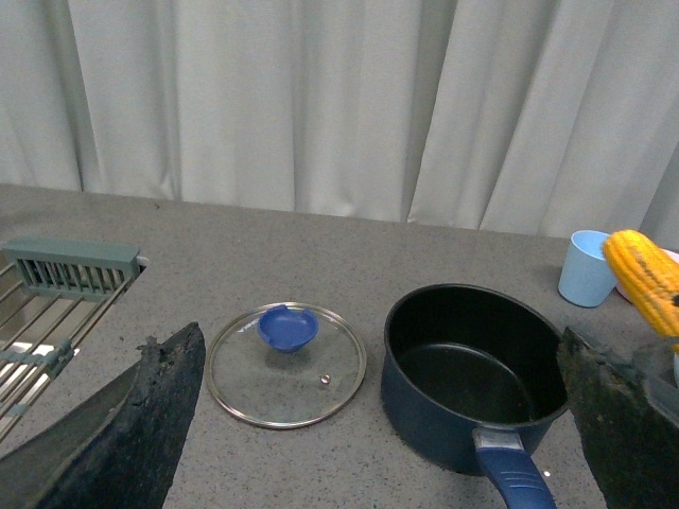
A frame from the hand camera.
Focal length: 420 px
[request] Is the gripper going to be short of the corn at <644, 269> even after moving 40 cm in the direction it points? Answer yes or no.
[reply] no
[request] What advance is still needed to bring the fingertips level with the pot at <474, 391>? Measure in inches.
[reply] I'd say 8.9 in.
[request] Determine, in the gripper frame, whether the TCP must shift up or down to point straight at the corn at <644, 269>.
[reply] You'd move down.
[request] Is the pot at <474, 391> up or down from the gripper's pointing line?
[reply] Go down.
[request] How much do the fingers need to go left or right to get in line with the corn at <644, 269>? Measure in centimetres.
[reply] Best guess: 24.8 cm to the right.
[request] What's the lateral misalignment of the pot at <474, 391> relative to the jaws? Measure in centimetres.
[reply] Estimate: 12.8 cm to the right.
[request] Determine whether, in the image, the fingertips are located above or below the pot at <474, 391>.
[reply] The fingertips appear above the pot at <474, 391> in the image.
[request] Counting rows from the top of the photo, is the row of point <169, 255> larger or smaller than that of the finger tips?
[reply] The row number is smaller for point <169, 255>.
